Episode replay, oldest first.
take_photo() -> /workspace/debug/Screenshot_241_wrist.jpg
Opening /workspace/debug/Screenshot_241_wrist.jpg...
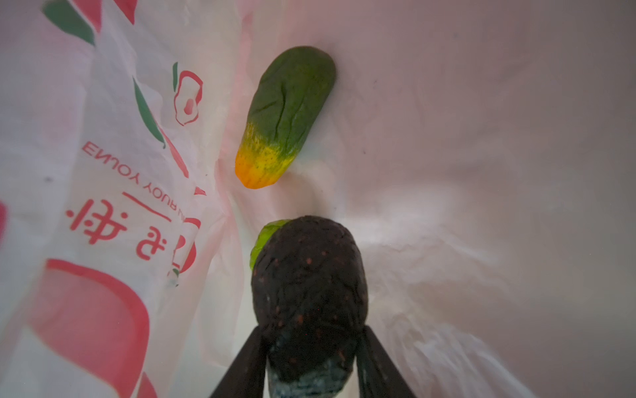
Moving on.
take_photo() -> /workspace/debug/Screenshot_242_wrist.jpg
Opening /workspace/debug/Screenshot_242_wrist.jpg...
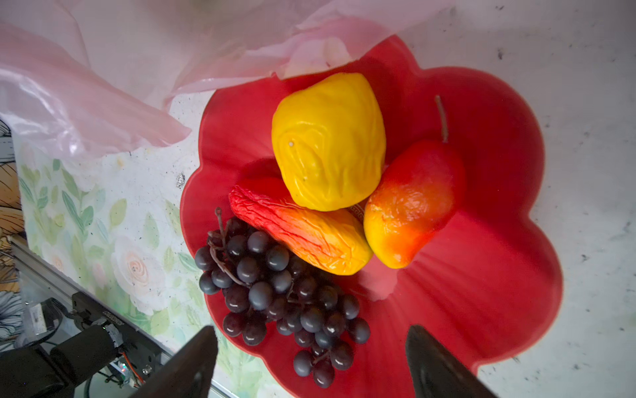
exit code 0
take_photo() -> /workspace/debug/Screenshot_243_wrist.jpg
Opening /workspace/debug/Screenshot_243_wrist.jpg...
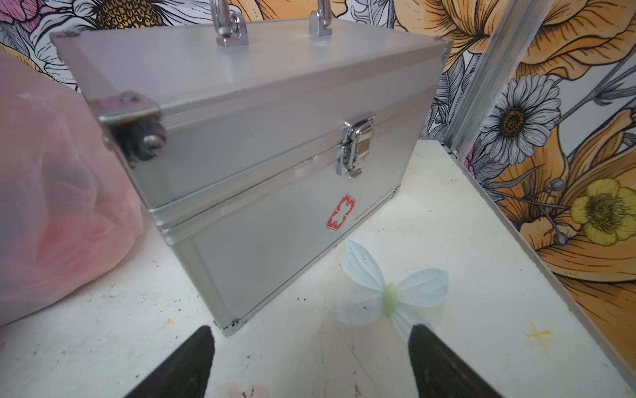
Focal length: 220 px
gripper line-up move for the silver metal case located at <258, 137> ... left 0.022m / up 0.070m
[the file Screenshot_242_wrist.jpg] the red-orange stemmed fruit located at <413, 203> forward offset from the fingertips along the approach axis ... 0.052m
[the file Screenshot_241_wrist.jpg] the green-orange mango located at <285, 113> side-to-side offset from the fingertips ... left 0.016m
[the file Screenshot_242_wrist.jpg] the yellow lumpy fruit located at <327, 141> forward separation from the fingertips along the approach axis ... 0.053m
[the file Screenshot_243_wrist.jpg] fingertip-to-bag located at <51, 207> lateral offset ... left 0.184m
